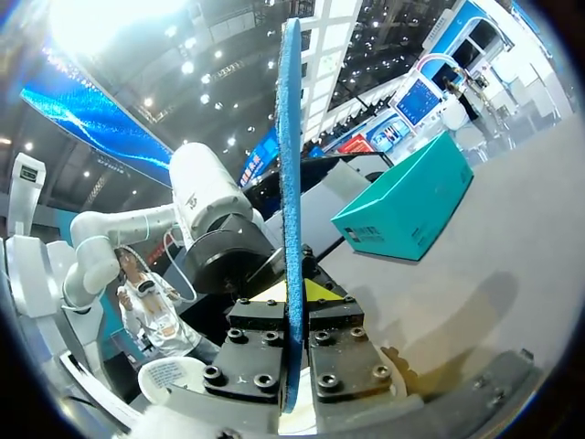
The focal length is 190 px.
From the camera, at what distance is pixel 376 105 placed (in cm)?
664.9

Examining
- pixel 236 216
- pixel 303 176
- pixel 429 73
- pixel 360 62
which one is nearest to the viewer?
pixel 236 216

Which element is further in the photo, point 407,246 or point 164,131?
point 164,131

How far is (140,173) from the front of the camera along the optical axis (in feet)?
14.52

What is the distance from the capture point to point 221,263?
5.97 inches

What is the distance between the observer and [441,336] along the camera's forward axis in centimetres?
13.1

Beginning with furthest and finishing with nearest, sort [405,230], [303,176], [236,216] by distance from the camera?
[303,176], [405,230], [236,216]

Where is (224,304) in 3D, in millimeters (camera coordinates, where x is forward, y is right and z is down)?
(2356, -1012, 1301)

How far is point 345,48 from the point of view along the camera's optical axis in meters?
4.88

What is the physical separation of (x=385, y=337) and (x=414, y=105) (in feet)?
23.34

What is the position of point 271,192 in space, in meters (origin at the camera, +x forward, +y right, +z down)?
(2.786, -0.361, -0.267)

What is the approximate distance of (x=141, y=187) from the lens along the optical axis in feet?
15.66

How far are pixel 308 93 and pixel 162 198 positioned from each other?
6.33 meters

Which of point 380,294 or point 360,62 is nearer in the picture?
point 380,294

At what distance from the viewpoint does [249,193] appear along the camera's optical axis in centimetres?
264.6

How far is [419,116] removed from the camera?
5017 millimetres

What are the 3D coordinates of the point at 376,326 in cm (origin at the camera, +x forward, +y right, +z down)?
(23.4, 11.8, 17.3)

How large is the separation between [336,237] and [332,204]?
0.45m

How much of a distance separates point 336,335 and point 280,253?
13.0 centimetres

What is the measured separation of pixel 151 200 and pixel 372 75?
32.215ft

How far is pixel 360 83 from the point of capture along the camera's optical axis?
6281mm

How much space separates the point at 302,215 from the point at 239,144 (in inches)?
197.65

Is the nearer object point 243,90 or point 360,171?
point 360,171
